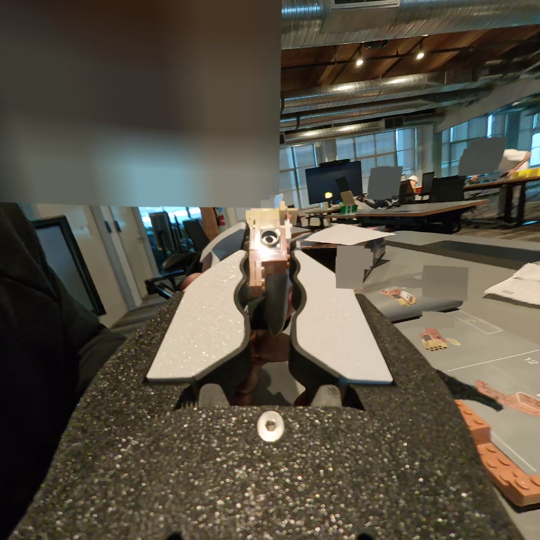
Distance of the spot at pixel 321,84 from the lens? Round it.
Approx. 15 feet.
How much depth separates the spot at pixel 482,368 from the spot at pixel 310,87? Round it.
Approx. 14 feet.
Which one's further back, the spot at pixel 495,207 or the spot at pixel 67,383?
The spot at pixel 495,207.
